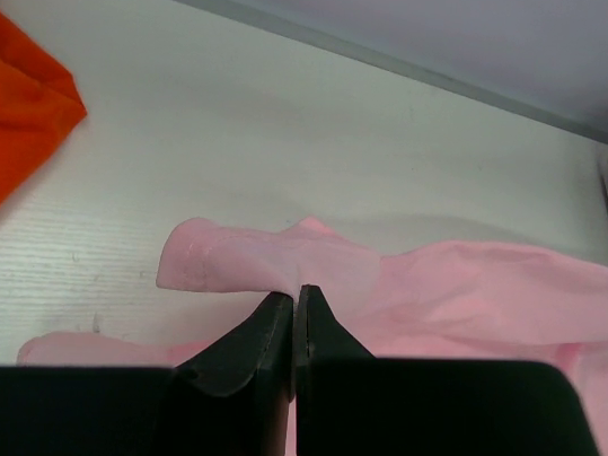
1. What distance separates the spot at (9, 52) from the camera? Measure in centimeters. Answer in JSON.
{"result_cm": 29.8}
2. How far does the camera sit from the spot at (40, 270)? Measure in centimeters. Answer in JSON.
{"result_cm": 28.4}
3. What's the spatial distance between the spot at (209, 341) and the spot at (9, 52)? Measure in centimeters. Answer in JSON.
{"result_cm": 23.6}
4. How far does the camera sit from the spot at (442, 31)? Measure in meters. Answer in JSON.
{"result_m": 0.466}
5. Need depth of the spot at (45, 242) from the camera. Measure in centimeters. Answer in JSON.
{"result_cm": 29.0}
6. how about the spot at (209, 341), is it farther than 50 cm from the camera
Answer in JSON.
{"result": false}
